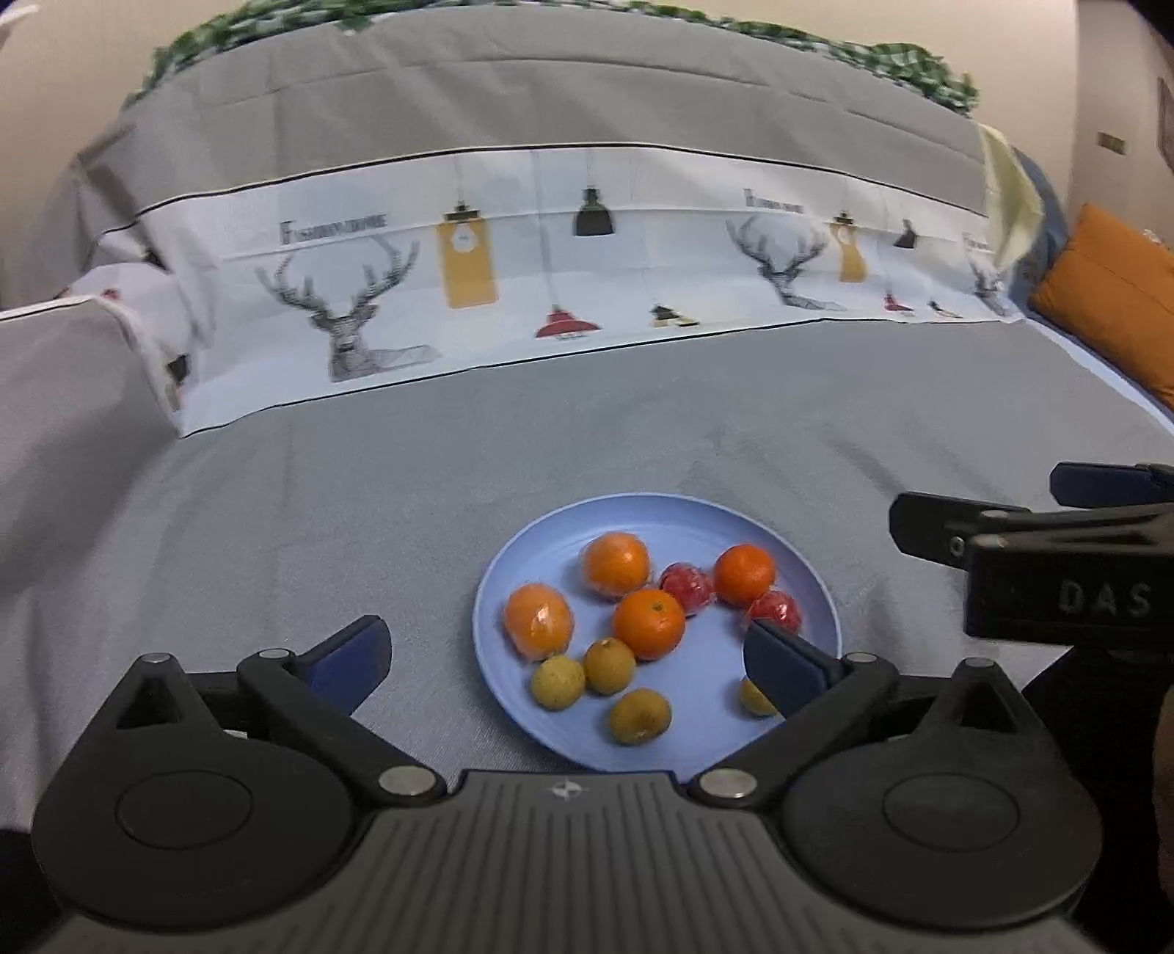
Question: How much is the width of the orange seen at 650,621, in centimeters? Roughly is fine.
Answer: 4 centimeters, roughly.

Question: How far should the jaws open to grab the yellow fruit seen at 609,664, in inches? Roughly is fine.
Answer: Around 1 inch, I'd say.

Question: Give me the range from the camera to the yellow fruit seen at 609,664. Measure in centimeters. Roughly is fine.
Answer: Roughly 26 centimeters.

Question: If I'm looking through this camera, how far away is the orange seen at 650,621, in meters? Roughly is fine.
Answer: Close to 0.28 meters.

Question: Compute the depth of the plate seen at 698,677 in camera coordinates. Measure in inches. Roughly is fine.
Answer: Depth: 11 inches.

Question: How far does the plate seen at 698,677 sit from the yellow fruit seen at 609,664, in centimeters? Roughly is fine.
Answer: Somewhere around 5 centimeters.

